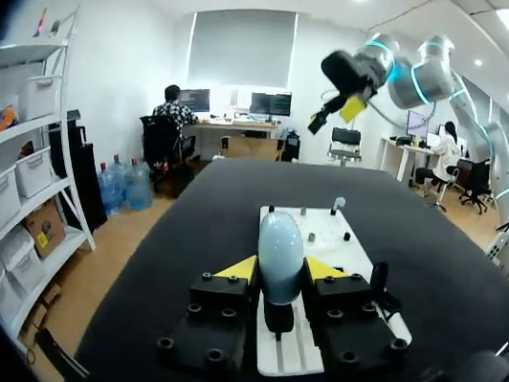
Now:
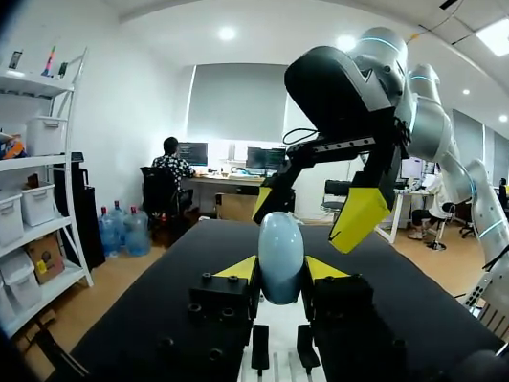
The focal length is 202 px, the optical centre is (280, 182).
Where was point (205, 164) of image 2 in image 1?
[207, 110]
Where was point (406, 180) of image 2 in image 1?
[412, 137]
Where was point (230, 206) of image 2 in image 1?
[237, 150]
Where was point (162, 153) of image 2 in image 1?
[163, 101]
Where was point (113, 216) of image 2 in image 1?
[113, 171]
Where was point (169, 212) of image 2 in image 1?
[171, 160]
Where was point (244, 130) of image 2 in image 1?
[248, 75]
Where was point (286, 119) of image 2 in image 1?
[292, 65]
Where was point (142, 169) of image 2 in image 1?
[142, 119]
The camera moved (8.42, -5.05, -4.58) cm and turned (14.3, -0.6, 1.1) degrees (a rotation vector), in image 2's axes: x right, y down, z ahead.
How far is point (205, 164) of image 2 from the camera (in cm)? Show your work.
In image 1: (207, 110)
Lens distortion: too large to triangulate
Depth by eye: about 266.5 cm
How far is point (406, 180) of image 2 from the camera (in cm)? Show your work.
In image 1: (412, 137)
Lens distortion: too large to triangulate
Depth by eye: about 246.8 cm
